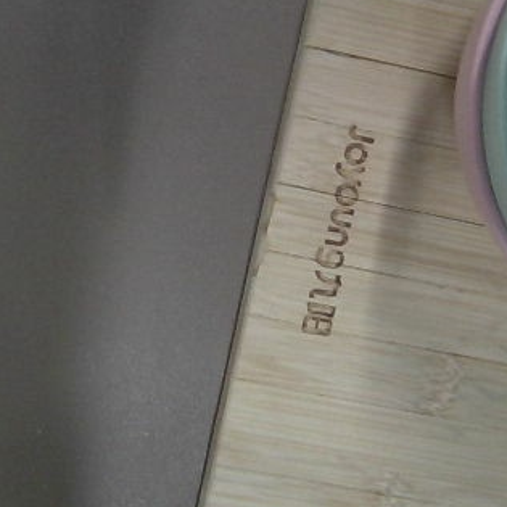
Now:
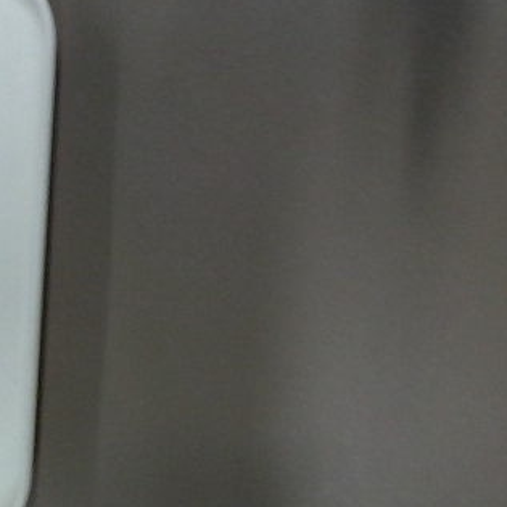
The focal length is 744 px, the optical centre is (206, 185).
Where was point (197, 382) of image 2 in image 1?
out of view
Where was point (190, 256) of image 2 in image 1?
out of view
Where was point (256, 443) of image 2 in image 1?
out of view
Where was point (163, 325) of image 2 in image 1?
out of view
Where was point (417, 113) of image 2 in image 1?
out of view
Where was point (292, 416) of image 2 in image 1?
out of view
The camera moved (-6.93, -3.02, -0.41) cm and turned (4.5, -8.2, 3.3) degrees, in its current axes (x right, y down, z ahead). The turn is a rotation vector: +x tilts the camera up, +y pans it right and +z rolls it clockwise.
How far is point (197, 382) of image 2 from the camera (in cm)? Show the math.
In image 1: out of view, so can't triangulate
Depth ≈ 27.1 cm
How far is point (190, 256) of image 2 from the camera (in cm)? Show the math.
In image 1: out of view, so can't triangulate
Depth ≈ 26.9 cm
